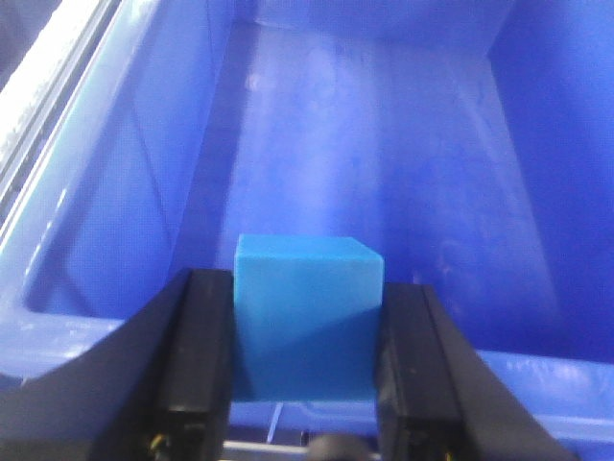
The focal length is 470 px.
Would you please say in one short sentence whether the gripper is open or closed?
The gripper is closed around an object.

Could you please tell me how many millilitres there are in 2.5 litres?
2,500 millilitres

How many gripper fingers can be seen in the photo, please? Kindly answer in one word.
Two

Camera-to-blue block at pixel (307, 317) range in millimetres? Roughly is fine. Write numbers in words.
one hundred one millimetres

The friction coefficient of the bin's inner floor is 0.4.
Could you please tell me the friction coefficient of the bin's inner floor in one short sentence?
The friction coefficient of the bin's inner floor is 0.4.

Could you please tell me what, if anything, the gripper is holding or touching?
A light blue block

